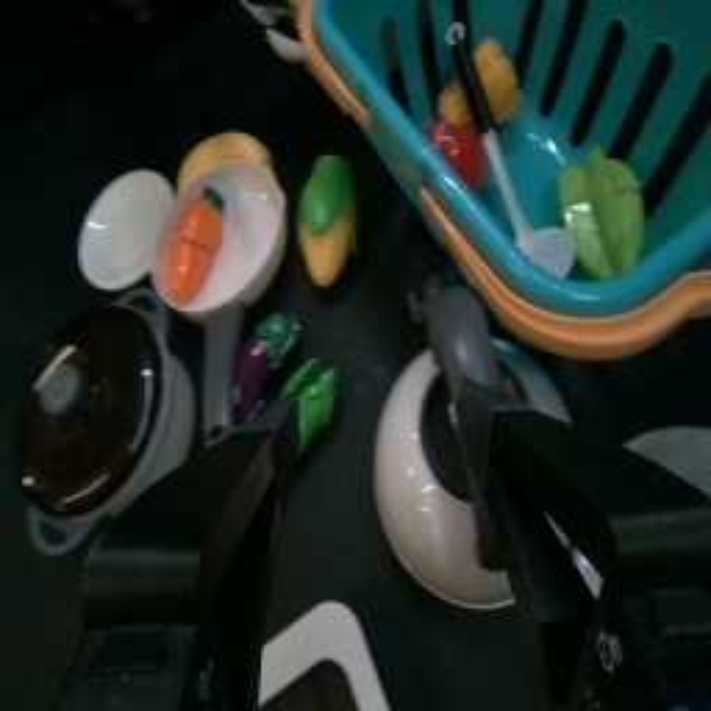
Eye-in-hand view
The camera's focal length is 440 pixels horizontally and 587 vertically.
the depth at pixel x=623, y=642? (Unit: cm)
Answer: 7 cm.
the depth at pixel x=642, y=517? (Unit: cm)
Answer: 7 cm.
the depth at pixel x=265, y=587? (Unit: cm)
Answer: 11 cm.
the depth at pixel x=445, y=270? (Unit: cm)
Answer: 29 cm.
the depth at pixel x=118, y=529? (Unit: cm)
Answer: 8 cm.
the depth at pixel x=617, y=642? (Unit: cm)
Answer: 7 cm.
